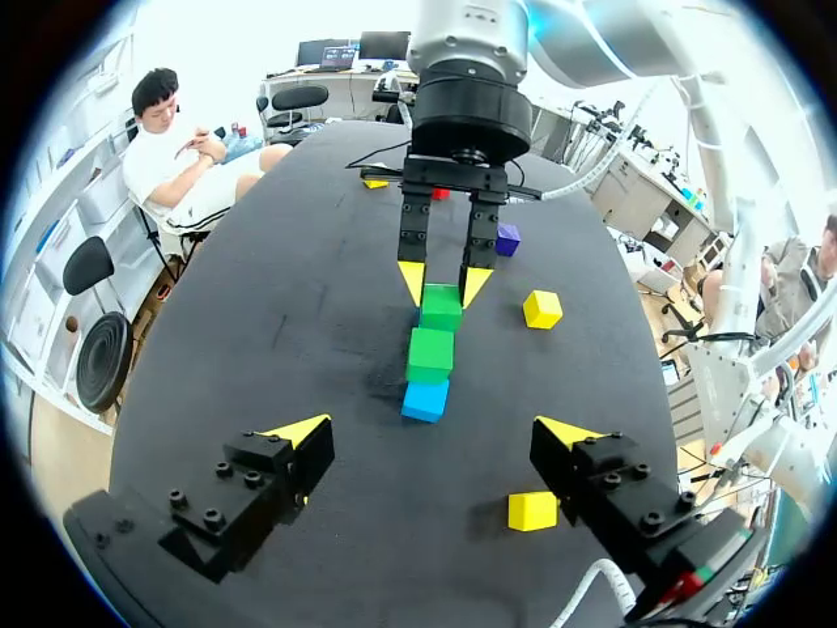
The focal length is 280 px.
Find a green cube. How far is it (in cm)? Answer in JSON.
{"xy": [432, 346], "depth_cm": 19.4}
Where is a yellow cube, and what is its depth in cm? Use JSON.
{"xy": [542, 308], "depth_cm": 27.2}
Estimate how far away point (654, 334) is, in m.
1.420
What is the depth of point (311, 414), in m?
0.205
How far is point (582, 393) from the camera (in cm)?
25.9
